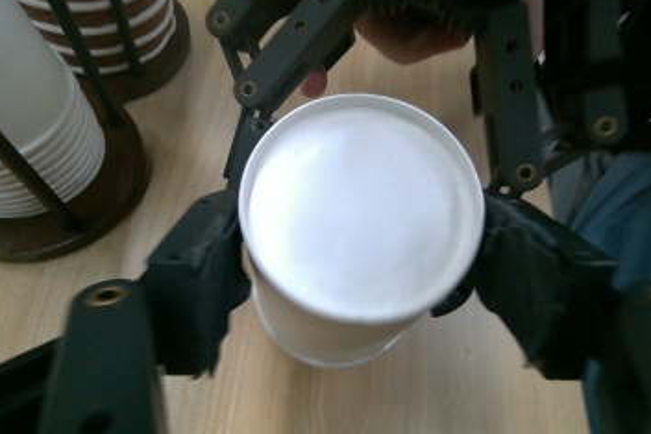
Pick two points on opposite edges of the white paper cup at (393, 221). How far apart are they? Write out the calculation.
Actual span ≈ 5.0 cm
Edges: (248, 247), (483, 205)
Apparent span = sqrt((483 - 248)^2 + (247 - 205)^2) = 239 px
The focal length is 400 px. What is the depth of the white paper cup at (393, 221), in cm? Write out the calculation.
Distance from the camera = focal length * actual span / apparent span = 400 * 5.0 / 239 = 8.4 cm
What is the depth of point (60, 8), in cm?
16.0
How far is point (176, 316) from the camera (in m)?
0.072
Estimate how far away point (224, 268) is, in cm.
8.1
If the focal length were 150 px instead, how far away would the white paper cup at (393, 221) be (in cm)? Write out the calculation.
Distance from the camera = focal length * actual span / apparent span = 150 * 5.0 / 239 = 3.1 cm
